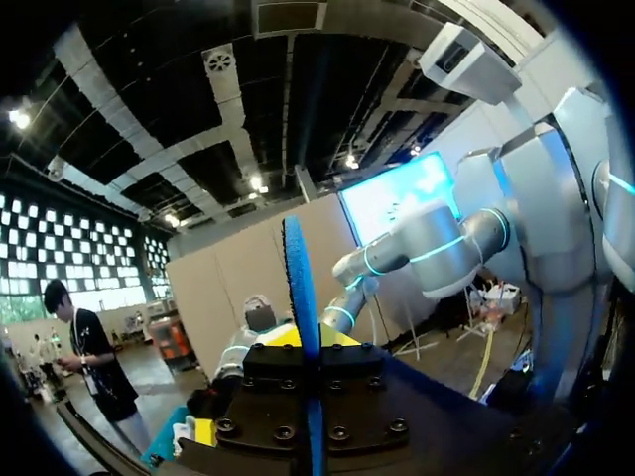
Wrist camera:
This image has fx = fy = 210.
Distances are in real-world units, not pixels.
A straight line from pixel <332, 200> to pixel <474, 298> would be 2.02 m long.
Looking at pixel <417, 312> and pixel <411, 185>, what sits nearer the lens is pixel <411, 185>.
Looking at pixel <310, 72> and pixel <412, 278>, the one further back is pixel <310, 72>.
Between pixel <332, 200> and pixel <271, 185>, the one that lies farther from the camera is pixel <271, 185>.
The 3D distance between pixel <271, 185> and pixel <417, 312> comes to 7.05 m.
